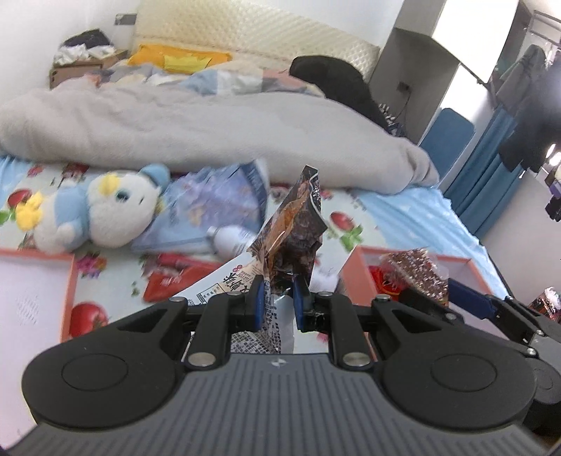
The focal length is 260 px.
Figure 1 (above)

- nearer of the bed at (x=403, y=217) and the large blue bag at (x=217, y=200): large blue bag
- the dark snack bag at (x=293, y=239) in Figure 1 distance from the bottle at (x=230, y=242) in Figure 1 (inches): 10.9
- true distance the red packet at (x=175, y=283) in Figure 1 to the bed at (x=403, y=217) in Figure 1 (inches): 25.4
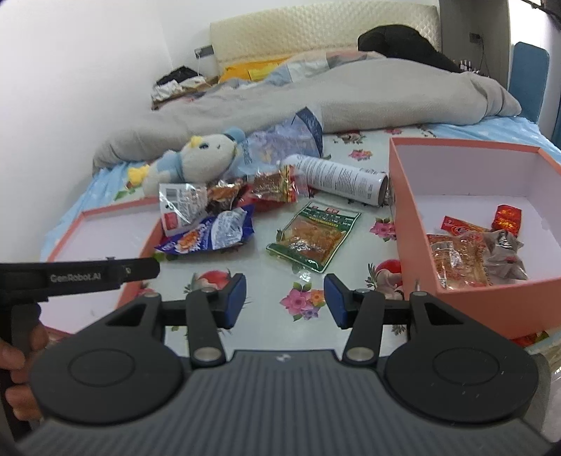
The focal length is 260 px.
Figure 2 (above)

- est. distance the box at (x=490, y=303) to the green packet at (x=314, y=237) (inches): 10.9
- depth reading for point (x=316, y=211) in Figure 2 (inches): 17.6
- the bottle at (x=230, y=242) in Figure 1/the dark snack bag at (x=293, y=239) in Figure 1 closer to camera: dark snack bag
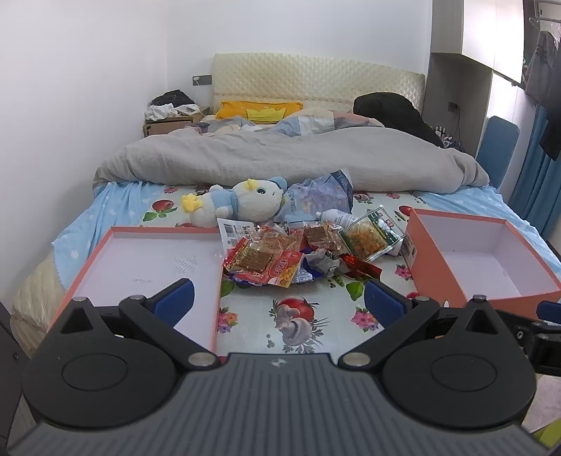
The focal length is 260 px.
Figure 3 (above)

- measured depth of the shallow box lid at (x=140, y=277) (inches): 18.7
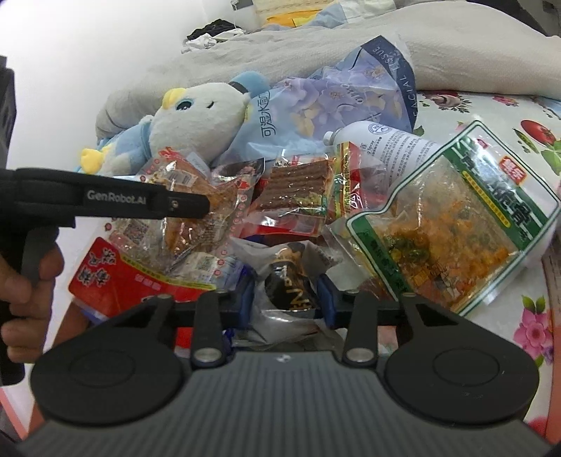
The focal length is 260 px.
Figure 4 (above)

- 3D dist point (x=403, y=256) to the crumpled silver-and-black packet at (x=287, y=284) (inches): 3.3
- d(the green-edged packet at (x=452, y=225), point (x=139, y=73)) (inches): 63.0
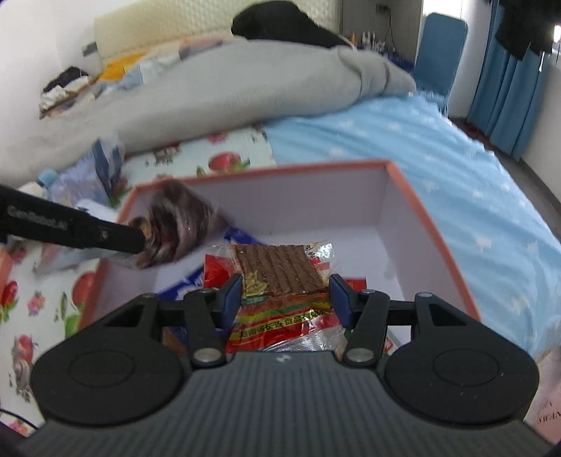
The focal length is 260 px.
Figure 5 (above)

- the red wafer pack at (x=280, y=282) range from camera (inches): 5.5
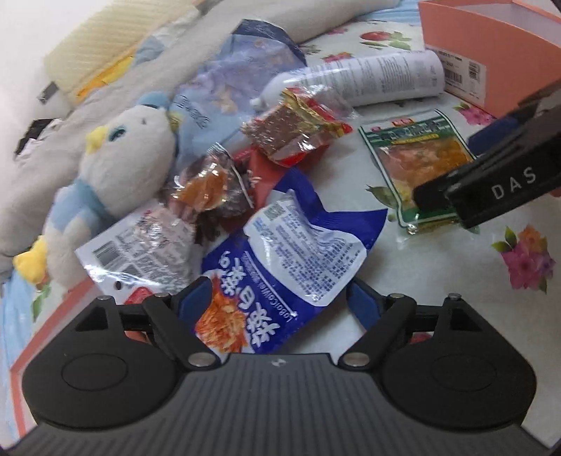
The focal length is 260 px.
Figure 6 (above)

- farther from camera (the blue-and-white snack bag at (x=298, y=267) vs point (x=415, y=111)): point (x=415, y=111)
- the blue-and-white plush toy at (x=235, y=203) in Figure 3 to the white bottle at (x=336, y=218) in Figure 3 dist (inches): 9.7
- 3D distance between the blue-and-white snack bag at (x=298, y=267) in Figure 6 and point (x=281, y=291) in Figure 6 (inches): 0.7
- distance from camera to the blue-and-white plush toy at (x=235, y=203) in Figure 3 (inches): 23.9
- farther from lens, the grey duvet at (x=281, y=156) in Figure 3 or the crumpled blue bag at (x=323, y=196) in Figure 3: grey duvet
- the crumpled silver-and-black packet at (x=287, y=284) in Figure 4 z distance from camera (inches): 4.4
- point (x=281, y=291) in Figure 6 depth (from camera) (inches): 6.1
